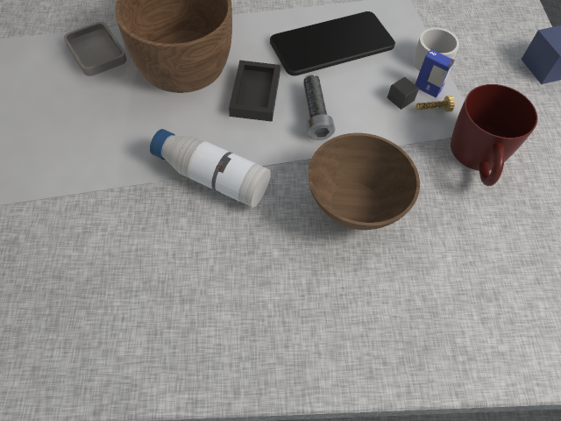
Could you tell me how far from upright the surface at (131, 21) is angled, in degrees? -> 5 degrees
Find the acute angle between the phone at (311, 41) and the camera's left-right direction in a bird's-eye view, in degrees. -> 23 degrees
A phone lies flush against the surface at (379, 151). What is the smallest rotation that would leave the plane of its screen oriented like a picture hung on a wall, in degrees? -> 22 degrees
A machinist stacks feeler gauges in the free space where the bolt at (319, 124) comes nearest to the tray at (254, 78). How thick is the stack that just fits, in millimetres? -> 30 mm
